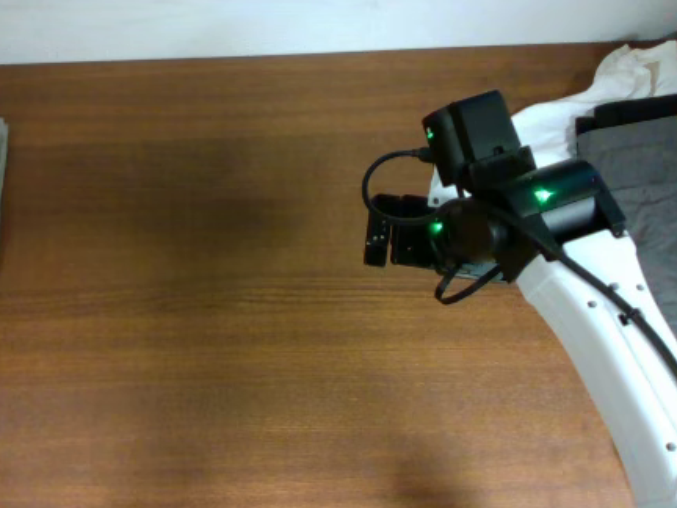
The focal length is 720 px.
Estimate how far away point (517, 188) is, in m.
0.480
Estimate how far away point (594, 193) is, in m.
0.477
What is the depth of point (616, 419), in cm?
44.8
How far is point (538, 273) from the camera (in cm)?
47.2
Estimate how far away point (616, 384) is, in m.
0.438
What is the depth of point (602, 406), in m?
0.461
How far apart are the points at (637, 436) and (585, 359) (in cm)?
5.6
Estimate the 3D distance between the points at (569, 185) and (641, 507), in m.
0.207
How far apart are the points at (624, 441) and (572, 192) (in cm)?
16.3
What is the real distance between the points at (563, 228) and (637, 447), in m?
0.142
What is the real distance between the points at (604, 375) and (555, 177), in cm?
13.4
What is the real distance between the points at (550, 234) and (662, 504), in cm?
17.2
